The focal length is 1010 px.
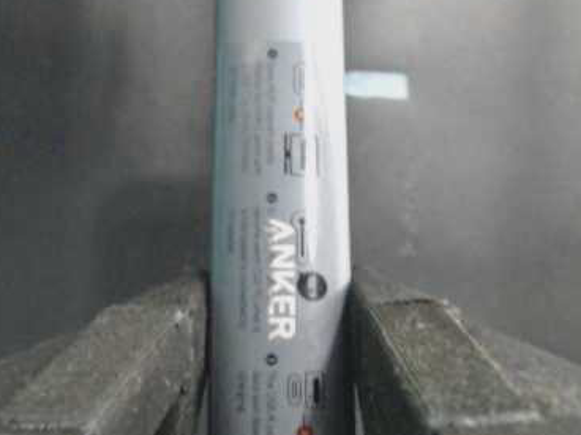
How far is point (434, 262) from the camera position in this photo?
0.243 meters

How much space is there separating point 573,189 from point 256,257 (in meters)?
0.124

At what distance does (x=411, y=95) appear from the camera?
25.1 cm

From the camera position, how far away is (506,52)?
256 millimetres

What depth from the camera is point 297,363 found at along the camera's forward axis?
5.94 inches

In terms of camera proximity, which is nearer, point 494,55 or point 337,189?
point 337,189

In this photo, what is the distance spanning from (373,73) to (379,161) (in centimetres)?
2.3

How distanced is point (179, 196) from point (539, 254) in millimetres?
89

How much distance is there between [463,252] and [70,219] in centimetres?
9.5

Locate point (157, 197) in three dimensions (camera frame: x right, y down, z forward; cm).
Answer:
(-3.2, -0.5, 24.0)

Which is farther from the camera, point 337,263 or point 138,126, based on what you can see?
point 138,126

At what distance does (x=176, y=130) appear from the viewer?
0.800 feet

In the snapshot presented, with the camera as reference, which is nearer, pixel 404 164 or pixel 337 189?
pixel 337 189

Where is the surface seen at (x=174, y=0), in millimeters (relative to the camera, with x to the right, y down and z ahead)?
(-29, -54, 251)

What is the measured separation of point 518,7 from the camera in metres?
0.259

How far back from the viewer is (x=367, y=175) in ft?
0.806

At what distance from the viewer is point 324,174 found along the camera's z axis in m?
0.158

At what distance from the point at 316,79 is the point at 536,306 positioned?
10.9 centimetres

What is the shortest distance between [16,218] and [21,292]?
18mm

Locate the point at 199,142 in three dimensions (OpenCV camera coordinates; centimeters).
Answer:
(-2.2, -1.8, 24.3)

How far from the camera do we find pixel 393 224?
0.244 metres
